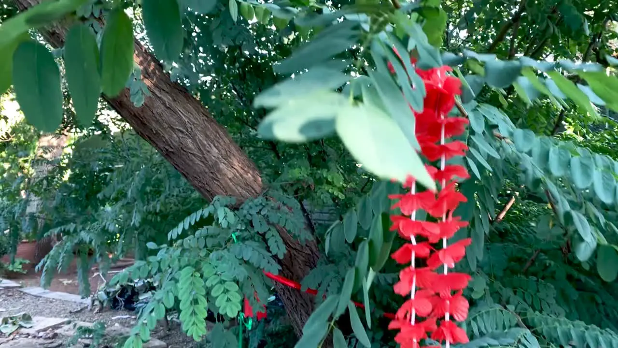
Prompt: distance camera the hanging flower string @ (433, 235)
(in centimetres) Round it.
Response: Approximately 97 centimetres.

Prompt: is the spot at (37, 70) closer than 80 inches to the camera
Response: yes

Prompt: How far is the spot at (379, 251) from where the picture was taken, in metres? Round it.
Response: The spot at (379, 251) sits about 1.03 metres away.

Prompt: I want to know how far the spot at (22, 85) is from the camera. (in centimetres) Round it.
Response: Estimated at 84 centimetres.

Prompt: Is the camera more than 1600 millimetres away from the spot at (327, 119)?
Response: no

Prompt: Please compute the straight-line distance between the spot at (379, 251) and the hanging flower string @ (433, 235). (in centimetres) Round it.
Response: 9 centimetres or so.

